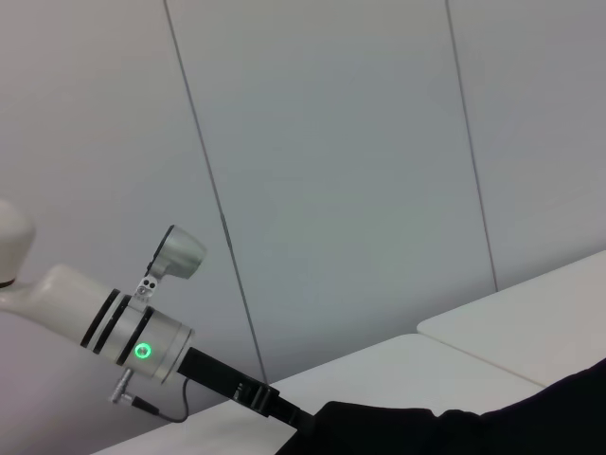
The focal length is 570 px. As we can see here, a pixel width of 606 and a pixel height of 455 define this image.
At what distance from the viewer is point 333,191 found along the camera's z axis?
82.7 cm

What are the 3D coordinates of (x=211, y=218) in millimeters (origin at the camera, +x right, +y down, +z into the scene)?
(-132, -15, 781)

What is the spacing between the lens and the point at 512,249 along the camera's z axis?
93.0 cm

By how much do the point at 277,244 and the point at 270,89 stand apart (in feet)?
0.700

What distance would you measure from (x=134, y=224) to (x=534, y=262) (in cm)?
63.0

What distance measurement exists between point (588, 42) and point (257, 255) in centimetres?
62.5

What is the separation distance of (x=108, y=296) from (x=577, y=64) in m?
0.801

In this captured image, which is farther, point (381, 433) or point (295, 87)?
point (295, 87)

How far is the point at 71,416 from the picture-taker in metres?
0.754

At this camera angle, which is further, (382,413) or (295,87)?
(295,87)

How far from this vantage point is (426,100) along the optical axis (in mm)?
851

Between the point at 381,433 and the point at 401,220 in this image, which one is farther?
the point at 401,220

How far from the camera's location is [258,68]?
0.773 m

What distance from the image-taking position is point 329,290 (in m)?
0.843

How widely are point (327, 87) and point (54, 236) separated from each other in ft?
1.345

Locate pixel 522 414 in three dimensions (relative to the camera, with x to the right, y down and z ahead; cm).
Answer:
(19.9, 17.2, 53.9)

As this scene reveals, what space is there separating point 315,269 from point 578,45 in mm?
548

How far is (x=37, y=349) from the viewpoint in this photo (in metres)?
0.732

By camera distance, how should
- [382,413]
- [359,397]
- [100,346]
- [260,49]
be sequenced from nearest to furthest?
[100,346] → [382,413] → [359,397] → [260,49]

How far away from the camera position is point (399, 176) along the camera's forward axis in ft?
2.800

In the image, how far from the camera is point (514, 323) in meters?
0.760

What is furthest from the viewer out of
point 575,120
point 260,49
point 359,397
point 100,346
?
point 575,120

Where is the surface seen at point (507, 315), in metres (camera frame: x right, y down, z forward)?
(0.274, 0.118, 0.794)
